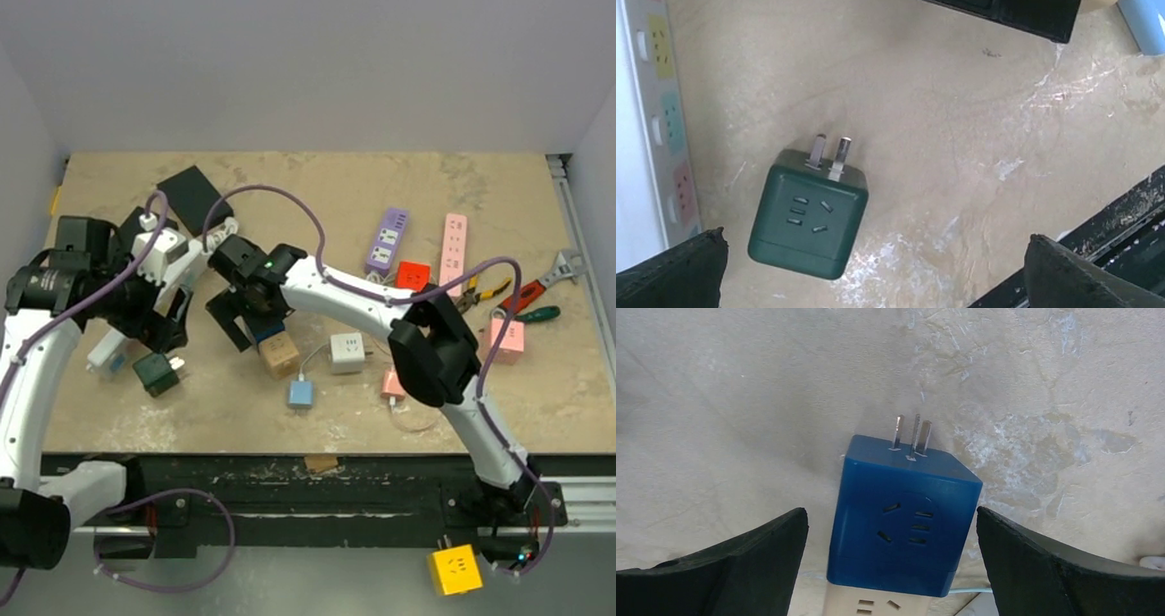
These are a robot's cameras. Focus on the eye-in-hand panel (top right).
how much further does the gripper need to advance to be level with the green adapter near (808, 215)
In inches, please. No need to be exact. 3 inches or so.
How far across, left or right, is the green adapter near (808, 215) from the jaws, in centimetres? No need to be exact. Maybe 4 centimetres left.
